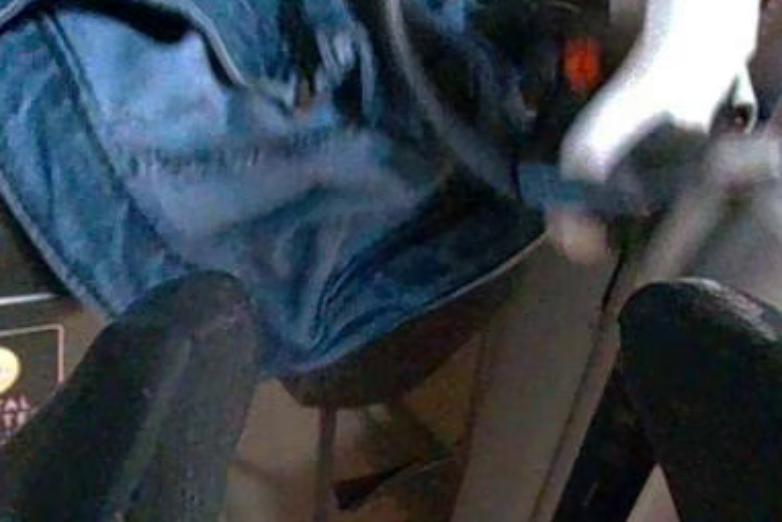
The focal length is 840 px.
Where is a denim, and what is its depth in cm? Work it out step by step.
Location: (261, 113)
Endpoints: (1, 189), (376, 24)
Size in pixels = √((376 − 1)² + (189 − 24)²) = 410 px
Actual size ≈ 13.5 cm
Distance from the camera = focal length × actual size / size in pixels = 840 × 13.5 / 410 = 27.7 cm
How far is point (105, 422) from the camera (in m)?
0.07
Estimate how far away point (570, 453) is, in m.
0.72
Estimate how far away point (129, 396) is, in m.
0.07
